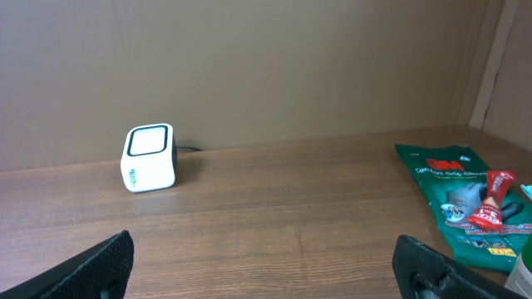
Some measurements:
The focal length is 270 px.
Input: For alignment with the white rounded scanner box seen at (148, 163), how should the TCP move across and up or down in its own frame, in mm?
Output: left: 206 mm, then down: 150 mm
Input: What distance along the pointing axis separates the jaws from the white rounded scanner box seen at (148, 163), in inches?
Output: approximately 13.8 in
